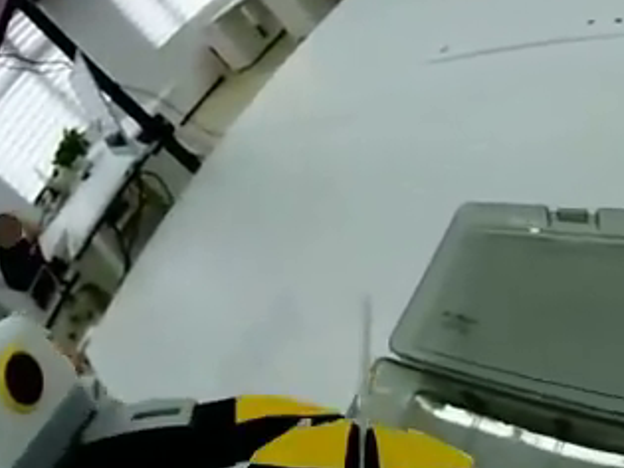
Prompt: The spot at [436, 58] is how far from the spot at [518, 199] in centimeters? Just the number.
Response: 28.7

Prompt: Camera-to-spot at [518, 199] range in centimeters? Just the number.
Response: 28.2

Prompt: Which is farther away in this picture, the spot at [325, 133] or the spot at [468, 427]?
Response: spot at [325, 133]

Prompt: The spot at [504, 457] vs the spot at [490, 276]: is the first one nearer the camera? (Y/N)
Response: Y

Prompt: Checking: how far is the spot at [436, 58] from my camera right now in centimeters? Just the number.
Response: 48.7

